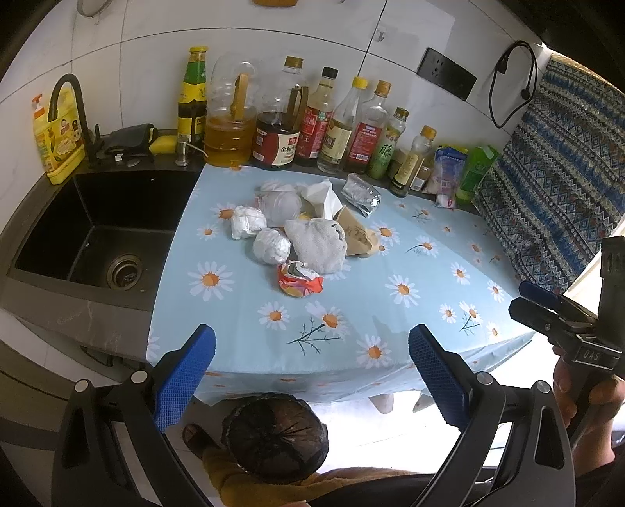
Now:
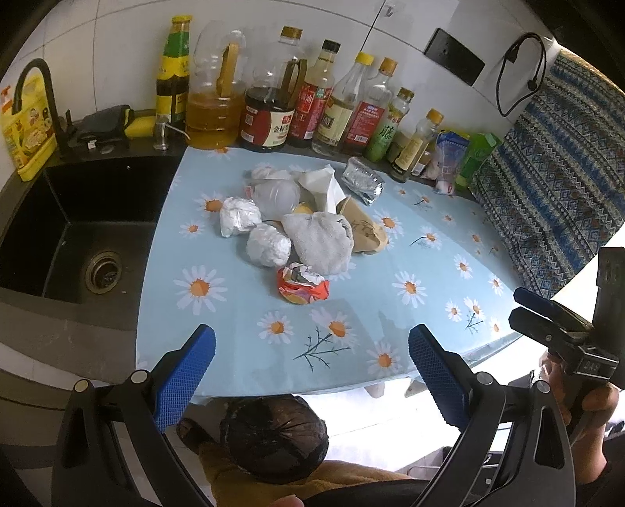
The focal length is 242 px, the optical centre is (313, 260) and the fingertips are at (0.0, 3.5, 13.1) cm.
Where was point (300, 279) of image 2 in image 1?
[296, 273]
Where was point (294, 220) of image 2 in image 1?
[294, 225]
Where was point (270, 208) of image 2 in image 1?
[275, 216]
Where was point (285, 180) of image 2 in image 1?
[288, 192]
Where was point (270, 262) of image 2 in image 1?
[271, 259]
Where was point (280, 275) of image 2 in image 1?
[279, 269]
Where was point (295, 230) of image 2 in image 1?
[295, 232]
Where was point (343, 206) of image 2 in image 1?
[339, 214]
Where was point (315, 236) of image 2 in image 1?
[311, 238]
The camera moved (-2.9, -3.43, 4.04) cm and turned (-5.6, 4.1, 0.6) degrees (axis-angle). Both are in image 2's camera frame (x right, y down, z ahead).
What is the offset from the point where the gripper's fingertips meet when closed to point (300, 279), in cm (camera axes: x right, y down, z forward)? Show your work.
In image 1: (296, 273)
Lens distortion: small
Without the rotation = (296, 273) rotated by (5.6, -4.1, -0.6) degrees = (278, 250)
Parallax in y = 250 - 279 = -29 px
Pixels from centre = 250 - 260 = -10 px
Depth = (focal length × move down - pixels from centre × move ahead) / parallax = (242 × (-3.43) - (-10) × 4.04) / (-29) = (-830.06 - (-40.4)) / (-29) = -789.66 / (-29) = 27.2 cm
Right of the camera = (x - centre x) × depth / focal length = (300 - 313) × 27.2 / 242 = -1.5 cm
Down from the camera = (y - centre y) × depth / focal length = (279 - 260) × 27.2 / 242 = 2.1 cm
From the fingertips = (right, down, depth) - fingertips = (-1.5, 2.1, 27.2) - (0.0, 3.5, 13.1) = (-1.5, -1.4, 14.1) cm
Between the fingers? no
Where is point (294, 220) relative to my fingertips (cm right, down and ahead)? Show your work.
In image 1: (294, 225)
Lens distortion: small
Without the rotation = (294, 225) rotated by (5.6, -4.1, -0.6) degrees = (275, 200)
Parallax in y = 200 - 220 = -20 px
Pixels from centre = 200 - 260 = -60 px
Depth = (focal length × move down - pixels from centre × move ahead) / parallax = (242 × (-3.43) - (-60) × 4.04) / (-20) = (-830.06 - (-242.4)) / (-20) = -587.66 / (-20) = 29.4 cm
Right of the camera = (x - centre x) × depth / focal length = (294 - 313) × 29.4 / 242 = -2.3 cm
Down from the camera = (y - centre y) × depth / focal length = (220 - 260) × 29.4 / 242 = -4.9 cm
From the fingertips = (right, down, depth) - fingertips = (-2.3, -4.9, 29.4) - (0.0, 3.5, 13.1) = (-2.3, -8.4, 16.3) cm
Between the fingers? no
